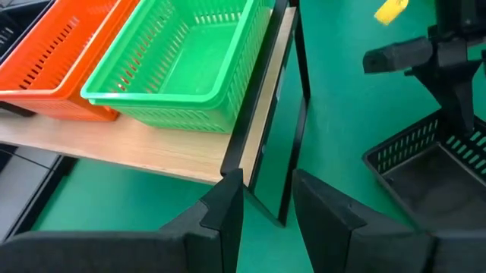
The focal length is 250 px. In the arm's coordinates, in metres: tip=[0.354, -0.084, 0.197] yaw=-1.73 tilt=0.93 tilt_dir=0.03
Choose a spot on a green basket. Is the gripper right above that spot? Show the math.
Green basket: at (171, 75)
Where the gripper would land: (299, 247)
Error right in the image: about -0.105 m
Error up in the image: about 0.150 m
Image right, in the arm's axes = (cos(yaw), sin(yaw)) = (cos(-1.73), sin(-1.73)) = (-0.159, -0.987)
Image up, in the arm's axes = (-sin(yaw), cos(yaw)) = (0.987, -0.159)
Move = error right * image right + error up * image up = -0.105 * (-0.159, -0.987) + 0.150 * (0.987, -0.159) = (0.165, 0.080) m
Target = tip + move = (0.354, -0.084) + (0.165, 0.080) = (0.519, -0.004) m
Length of the move = sqrt(0.165^2 + 0.080^2) = 0.183 m
Lined up (within 0.02 m)? 0.183 >= 0.02, so no
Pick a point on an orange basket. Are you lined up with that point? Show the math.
Orange basket: at (48, 67)
Where the gripper would land: (299, 247)
Error right in the image: about -0.244 m
Error up in the image: about 0.167 m
Image right, in the arm's axes = (cos(yaw), sin(yaw)) = (cos(-1.73), sin(-1.73)) = (-0.159, -0.987)
Image up, in the arm's axes = (-sin(yaw), cos(yaw)) = (0.987, -0.159)
Move = error right * image right + error up * image up = -0.244 * (-0.159, -0.987) + 0.167 * (0.987, -0.159) = (0.204, 0.214) m
Target = tip + move = (0.354, -0.084) + (0.204, 0.214) = (0.558, 0.130) m
Length of the move = sqrt(0.204^2 + 0.214^2) = 0.296 m
Lined up (within 0.02 m)? 0.296 >= 0.02, so no
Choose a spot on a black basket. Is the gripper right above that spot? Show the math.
Black basket: at (427, 163)
Where the gripper would land: (299, 247)
Error right in the image: about 0.157 m
Error up in the image: about 0.083 m
Image right, in the arm's axes = (cos(yaw), sin(yaw)) = (cos(-1.73), sin(-1.73)) = (-0.159, -0.987)
Image up, in the arm's axes = (-sin(yaw), cos(yaw)) = (0.987, -0.159)
Move = error right * image right + error up * image up = 0.157 * (-0.159, -0.987) + 0.083 * (0.987, -0.159) = (0.057, -0.168) m
Target = tip + move = (0.354, -0.084) + (0.057, -0.168) = (0.411, -0.252) m
Length of the move = sqrt(0.057^2 + (-0.168)^2) = 0.177 m
Lined up (within 0.02 m)? 0.177 >= 0.02, so no
